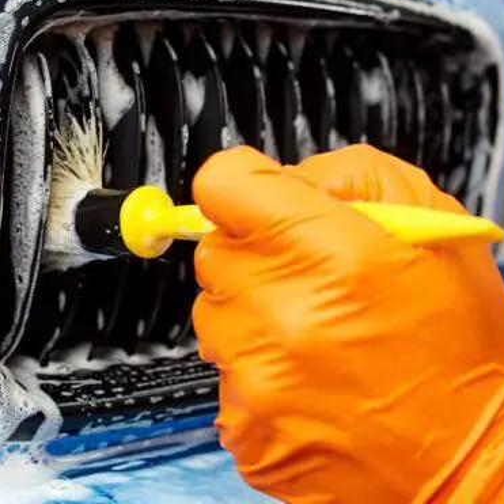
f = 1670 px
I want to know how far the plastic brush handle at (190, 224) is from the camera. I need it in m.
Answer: The camera is 0.742 m from the plastic brush handle at (190, 224).
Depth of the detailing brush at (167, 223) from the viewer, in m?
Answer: The camera is 0.767 m from the detailing brush at (167, 223).
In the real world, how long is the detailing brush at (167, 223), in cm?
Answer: 21.5 cm, roughly.
